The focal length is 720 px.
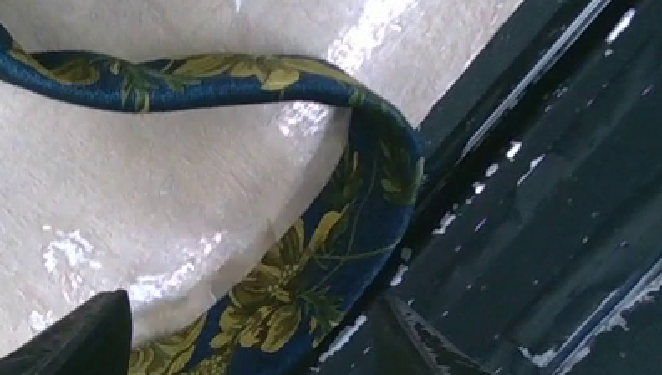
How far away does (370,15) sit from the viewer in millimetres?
183

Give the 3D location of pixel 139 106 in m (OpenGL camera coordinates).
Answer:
(-0.040, 0.017, -0.149)

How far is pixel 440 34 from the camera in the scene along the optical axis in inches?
7.47

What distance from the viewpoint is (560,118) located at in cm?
20.2

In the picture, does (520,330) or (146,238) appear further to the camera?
(520,330)

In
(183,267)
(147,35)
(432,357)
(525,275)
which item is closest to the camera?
(432,357)

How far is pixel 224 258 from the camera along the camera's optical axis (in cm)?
19.4

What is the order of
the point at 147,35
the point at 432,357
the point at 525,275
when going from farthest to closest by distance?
1. the point at 525,275
2. the point at 147,35
3. the point at 432,357

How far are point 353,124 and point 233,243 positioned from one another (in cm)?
4.5

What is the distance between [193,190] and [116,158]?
2.1 cm

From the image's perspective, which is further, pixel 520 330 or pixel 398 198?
pixel 520 330

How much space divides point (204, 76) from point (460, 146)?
7.5 centimetres

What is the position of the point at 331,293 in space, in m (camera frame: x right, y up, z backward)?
(0.000, -0.028, -0.189)

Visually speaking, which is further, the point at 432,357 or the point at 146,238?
the point at 146,238

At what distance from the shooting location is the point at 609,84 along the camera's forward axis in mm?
202

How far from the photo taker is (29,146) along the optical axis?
6.77 inches

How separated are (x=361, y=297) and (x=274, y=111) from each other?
5.9 cm

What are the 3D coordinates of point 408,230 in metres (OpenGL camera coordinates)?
(0.021, -0.012, -0.204)

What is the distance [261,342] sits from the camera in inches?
7.48

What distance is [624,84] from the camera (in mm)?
203

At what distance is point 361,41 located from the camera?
185 mm

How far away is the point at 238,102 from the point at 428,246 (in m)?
0.074

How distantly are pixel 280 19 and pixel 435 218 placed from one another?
7.0cm
